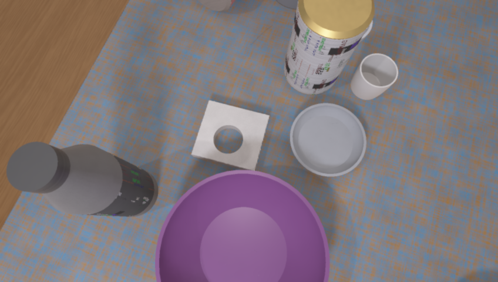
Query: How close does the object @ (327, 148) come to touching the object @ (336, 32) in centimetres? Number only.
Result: 1.6
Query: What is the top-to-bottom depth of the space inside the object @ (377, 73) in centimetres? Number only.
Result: 3.7
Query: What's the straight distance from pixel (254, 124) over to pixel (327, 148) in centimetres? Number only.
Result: 8.8
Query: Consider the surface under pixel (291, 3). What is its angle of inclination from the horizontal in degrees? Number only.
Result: 90
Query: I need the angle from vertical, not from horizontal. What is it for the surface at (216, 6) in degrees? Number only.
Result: 0
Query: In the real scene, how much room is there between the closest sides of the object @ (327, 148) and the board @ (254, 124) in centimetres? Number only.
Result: 2.8
